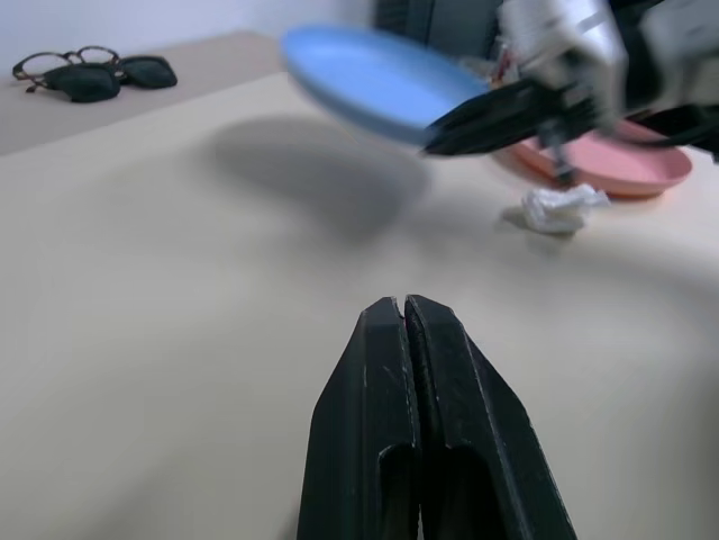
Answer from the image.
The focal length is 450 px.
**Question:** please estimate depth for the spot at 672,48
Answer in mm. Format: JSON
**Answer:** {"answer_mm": 221}

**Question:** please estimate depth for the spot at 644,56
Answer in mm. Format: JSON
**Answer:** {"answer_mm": 228}

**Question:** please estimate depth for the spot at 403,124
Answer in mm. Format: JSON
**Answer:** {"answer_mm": 269}

